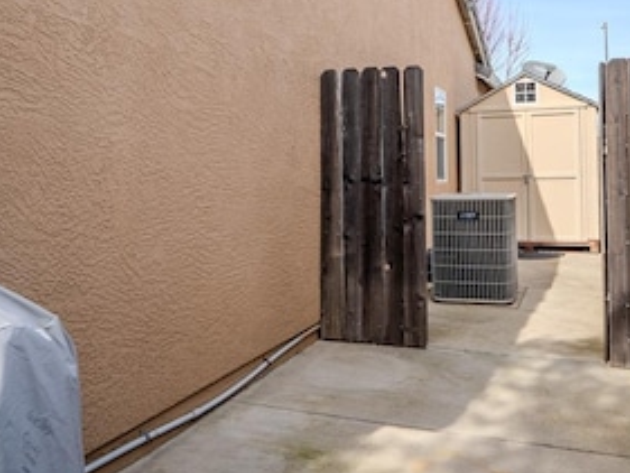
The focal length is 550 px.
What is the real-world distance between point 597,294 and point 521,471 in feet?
13.7

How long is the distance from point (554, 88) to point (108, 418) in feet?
29.2

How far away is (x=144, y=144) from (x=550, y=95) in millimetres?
8248

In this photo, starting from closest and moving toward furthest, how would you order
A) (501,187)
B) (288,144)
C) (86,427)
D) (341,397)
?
(86,427) < (341,397) < (288,144) < (501,187)

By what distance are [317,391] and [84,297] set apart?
5.47 feet

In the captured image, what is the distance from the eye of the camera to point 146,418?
10.5 feet

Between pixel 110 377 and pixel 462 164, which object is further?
pixel 462 164

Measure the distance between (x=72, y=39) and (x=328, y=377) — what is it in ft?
8.73

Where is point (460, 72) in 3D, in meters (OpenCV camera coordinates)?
(3.17, -3.51, 11.07)

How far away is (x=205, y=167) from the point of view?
140 inches

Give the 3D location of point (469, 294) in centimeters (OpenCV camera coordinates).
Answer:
(178, 63, 604)

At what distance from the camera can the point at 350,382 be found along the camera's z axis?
3973mm

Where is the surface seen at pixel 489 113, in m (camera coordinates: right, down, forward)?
(3.28, -2.29, 9.58)

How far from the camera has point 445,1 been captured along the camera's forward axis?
9588 mm

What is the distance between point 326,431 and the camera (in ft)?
10.7

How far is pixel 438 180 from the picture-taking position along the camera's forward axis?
8.70 metres

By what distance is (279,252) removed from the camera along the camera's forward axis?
4.32 meters

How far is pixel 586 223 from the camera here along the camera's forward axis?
29.9 ft

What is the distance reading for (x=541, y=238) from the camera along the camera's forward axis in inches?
371

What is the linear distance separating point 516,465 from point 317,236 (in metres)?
2.59

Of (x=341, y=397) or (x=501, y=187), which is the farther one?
(x=501, y=187)

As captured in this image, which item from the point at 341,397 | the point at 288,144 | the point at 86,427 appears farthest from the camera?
the point at 288,144

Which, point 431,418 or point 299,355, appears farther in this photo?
point 299,355
